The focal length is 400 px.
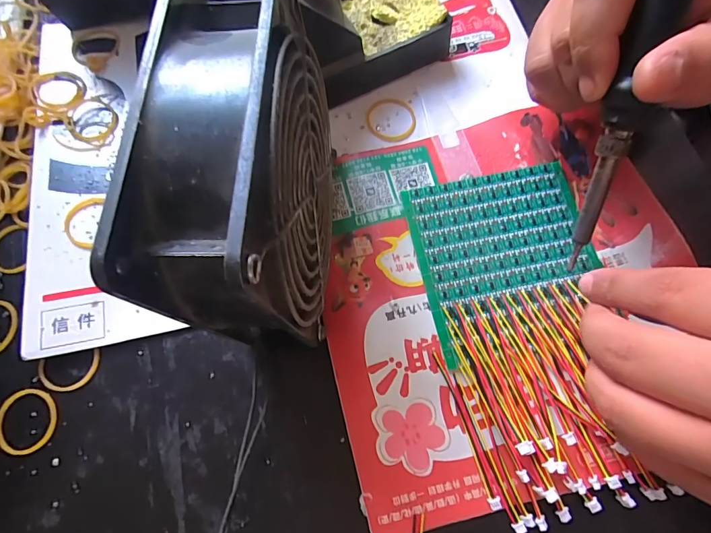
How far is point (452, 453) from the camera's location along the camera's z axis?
0.625ft

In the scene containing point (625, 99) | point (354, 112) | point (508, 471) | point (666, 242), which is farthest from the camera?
point (354, 112)

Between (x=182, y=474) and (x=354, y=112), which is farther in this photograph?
(x=354, y=112)

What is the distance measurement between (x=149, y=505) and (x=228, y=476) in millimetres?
38

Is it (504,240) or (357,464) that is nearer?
(357,464)

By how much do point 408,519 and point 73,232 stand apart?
23.3cm

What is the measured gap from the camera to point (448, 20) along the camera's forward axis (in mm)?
242

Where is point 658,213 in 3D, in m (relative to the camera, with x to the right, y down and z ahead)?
(0.166, -0.029, 0.218)

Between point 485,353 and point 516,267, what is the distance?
1.96 inches

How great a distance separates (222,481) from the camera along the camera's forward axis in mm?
190

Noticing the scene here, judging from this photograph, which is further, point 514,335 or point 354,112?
point 354,112

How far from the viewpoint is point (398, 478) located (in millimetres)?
187

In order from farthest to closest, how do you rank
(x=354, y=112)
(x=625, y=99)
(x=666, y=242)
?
(x=354, y=112)
(x=666, y=242)
(x=625, y=99)

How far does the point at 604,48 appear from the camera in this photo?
0.508 ft

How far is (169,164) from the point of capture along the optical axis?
4.43 inches

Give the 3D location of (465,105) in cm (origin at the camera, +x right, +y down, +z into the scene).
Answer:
(7.1, -10.3, 25.4)

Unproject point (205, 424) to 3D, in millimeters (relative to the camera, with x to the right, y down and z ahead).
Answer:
(-75, 78, 199)

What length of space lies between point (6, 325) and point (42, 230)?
5.5 centimetres

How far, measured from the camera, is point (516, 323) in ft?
0.668

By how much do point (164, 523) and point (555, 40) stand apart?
0.281 m

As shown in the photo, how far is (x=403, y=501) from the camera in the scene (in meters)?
0.184

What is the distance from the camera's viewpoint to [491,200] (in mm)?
224

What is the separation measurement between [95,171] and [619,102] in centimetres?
27.9
